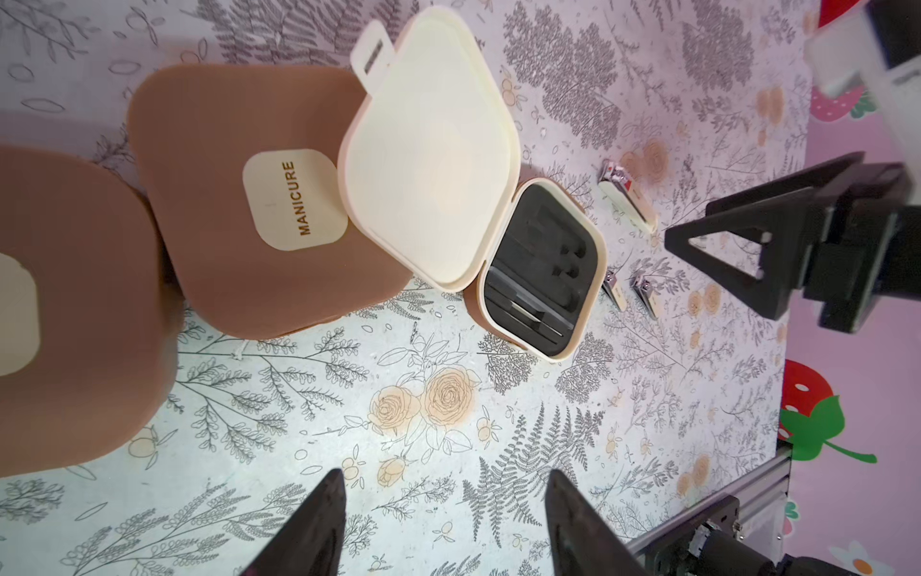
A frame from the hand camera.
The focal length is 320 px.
Rotate the picture 90 degrees clockwise: which edge, top or bottom, is the labelled brown case at [208, 150] now closer to?
[A] top
[B] bottom
[A]
In a 1x2 grid whose cells are indexed by increasing x, which cell contains the labelled brown case at [208, 150], column 0 or column 1?
[A] column 0
[B] column 1
[A]
